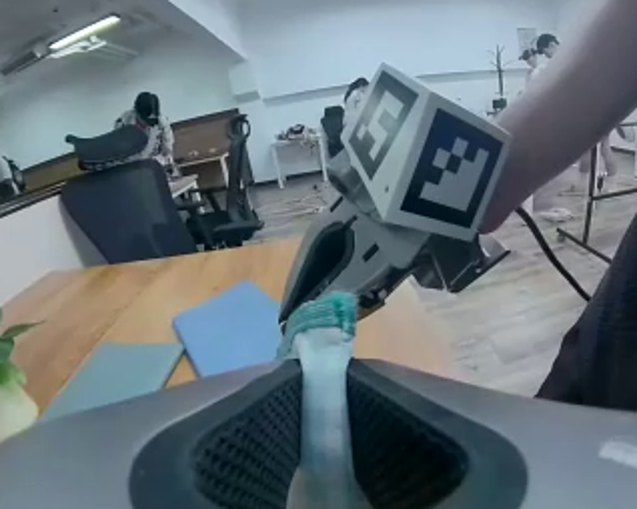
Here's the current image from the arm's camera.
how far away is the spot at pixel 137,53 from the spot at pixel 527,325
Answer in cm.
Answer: 527.7 centimetres or so.
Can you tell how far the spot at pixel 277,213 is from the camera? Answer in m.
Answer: 3.385 metres from the camera.
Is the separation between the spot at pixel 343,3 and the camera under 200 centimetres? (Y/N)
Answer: N
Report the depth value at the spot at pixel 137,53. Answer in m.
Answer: It's 3.359 metres away.
